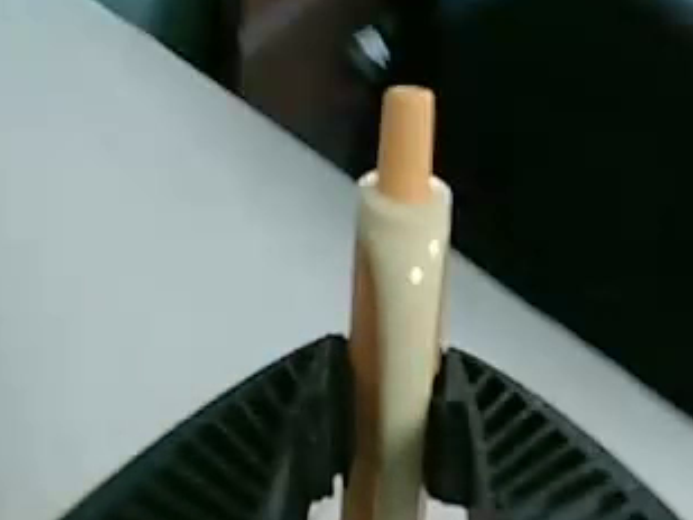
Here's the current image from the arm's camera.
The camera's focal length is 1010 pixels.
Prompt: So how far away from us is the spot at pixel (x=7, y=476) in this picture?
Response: about 43.7 centimetres

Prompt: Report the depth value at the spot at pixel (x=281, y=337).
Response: about 51.2 centimetres

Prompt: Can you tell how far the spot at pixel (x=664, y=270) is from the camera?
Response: about 68.0 centimetres

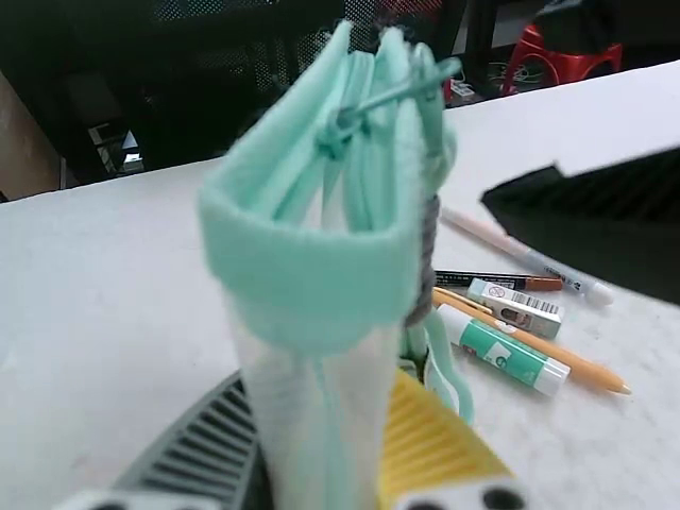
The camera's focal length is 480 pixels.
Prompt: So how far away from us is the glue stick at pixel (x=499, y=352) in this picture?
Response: about 27.4 centimetres

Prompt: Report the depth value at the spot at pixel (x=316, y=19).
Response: about 54.8 centimetres

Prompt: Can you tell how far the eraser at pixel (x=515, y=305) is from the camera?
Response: about 29.9 centimetres

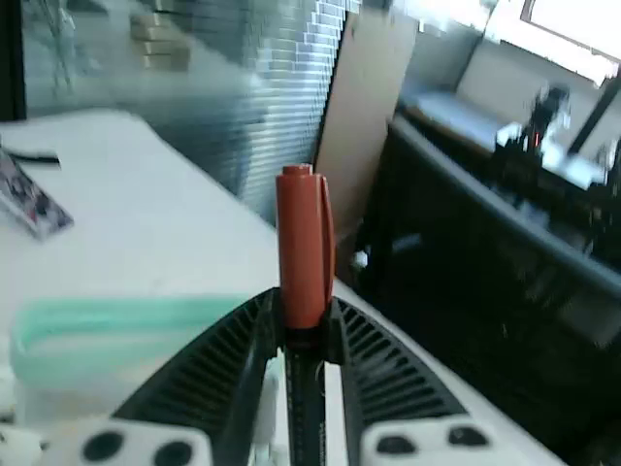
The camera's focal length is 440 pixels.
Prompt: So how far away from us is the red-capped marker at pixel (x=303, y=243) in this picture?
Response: about 12.4 centimetres

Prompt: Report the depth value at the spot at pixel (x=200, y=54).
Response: about 89.1 centimetres

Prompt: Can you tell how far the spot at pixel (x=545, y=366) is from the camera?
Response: about 59.0 centimetres

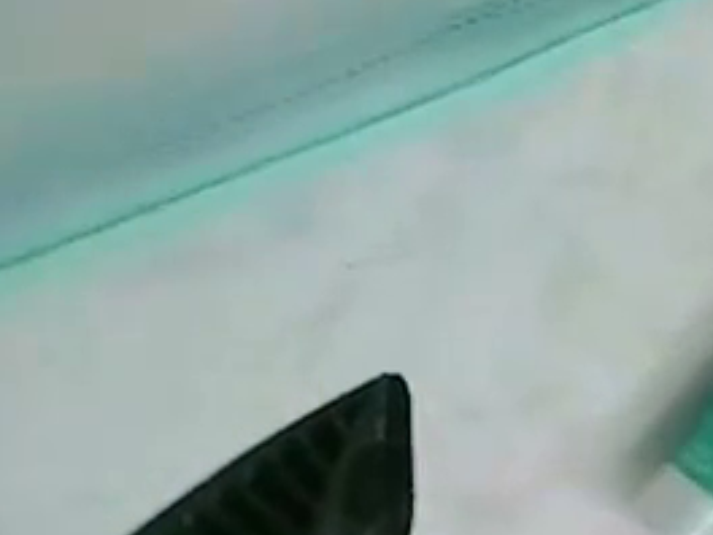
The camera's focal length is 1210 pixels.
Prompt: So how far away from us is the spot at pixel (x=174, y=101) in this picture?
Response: about 20.2 centimetres

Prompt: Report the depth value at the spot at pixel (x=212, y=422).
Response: about 21.0 centimetres

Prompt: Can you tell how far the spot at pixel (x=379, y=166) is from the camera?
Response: about 20.8 centimetres

